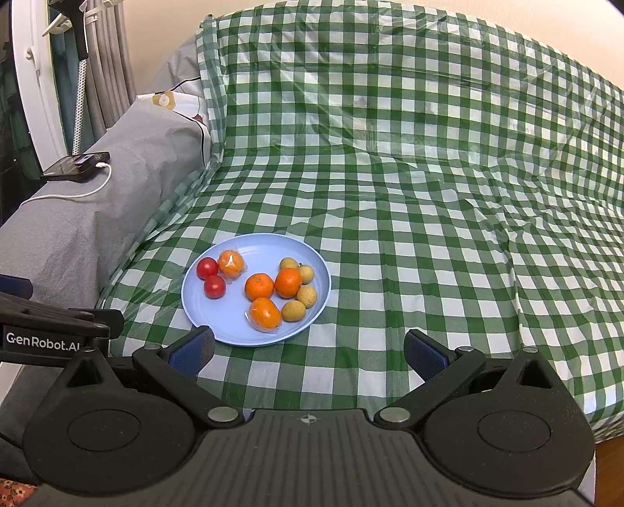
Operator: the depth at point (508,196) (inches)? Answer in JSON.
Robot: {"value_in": 22.0}
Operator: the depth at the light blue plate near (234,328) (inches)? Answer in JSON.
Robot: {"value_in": 13.3}
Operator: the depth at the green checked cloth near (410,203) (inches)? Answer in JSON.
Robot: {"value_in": 21.0}
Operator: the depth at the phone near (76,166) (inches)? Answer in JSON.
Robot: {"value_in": 13.3}
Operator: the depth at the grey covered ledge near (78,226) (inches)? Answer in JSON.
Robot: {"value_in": 12.0}
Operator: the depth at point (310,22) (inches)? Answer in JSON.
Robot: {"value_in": 20.8}
